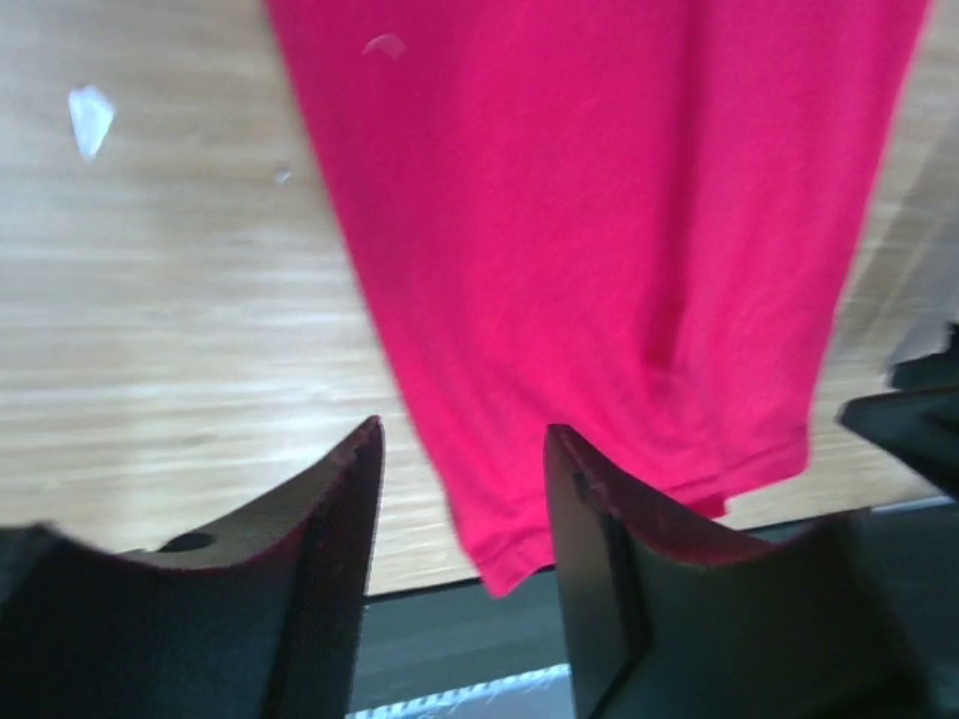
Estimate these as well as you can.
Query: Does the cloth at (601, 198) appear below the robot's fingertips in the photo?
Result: No.
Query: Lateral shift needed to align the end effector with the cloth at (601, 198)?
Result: 44 millimetres right.
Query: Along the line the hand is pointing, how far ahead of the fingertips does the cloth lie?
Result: About 84 millimetres.
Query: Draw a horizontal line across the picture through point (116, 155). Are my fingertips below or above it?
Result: Below.
